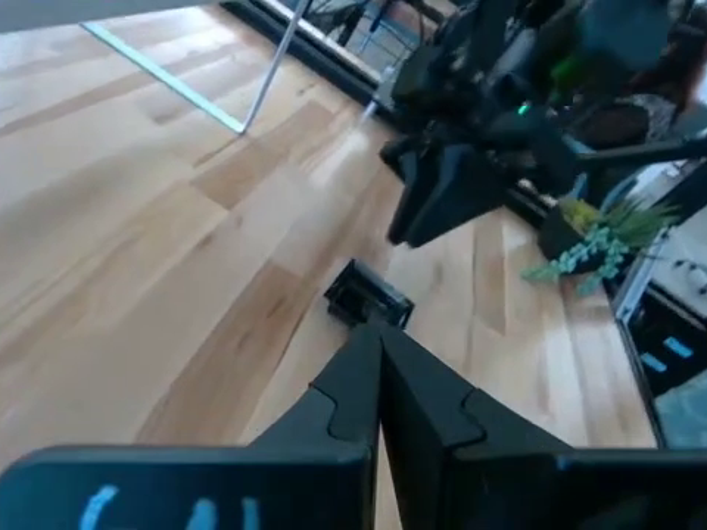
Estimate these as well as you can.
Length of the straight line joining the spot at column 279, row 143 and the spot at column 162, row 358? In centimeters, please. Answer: 28.5
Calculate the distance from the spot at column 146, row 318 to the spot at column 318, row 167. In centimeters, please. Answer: 27.1
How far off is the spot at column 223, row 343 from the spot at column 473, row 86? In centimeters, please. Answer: 24.5
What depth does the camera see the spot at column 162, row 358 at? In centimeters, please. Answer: 24.7
